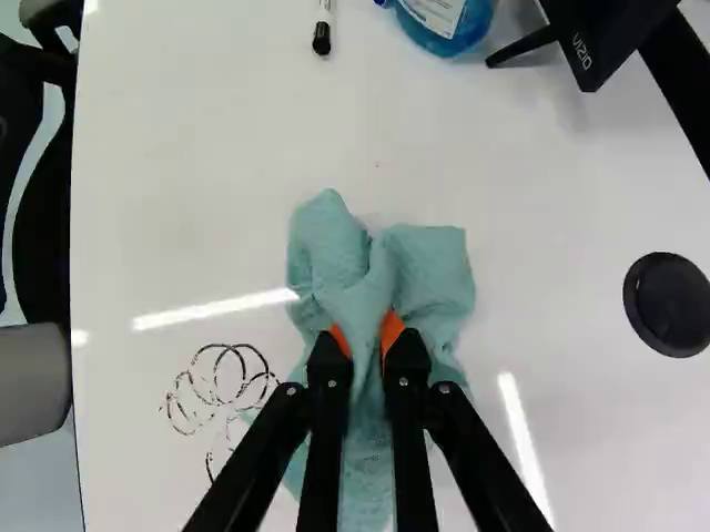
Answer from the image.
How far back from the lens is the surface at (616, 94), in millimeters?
The surface at (616, 94) sits about 260mm away.
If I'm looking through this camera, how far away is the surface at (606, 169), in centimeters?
24.4cm, roughly.
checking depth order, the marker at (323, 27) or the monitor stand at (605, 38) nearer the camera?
Closer: the monitor stand
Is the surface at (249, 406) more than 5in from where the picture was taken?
Yes
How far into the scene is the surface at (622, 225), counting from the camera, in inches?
Its depth is about 9.2in.
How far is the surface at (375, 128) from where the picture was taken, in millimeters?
Its depth is about 252mm.
